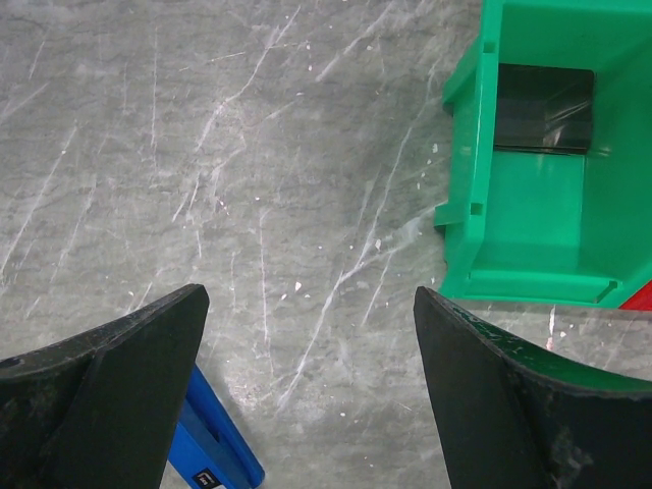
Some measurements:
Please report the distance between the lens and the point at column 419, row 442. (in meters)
Approx. 0.298 m
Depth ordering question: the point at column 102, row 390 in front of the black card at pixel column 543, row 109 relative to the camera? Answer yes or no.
Yes
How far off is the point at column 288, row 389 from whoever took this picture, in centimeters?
Approx. 29.9 cm
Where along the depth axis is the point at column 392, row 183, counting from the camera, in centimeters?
Approx. 29.7 cm
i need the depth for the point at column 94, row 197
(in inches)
Approx. 11.8 in
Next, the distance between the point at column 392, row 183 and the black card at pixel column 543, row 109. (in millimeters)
Approx. 120 mm
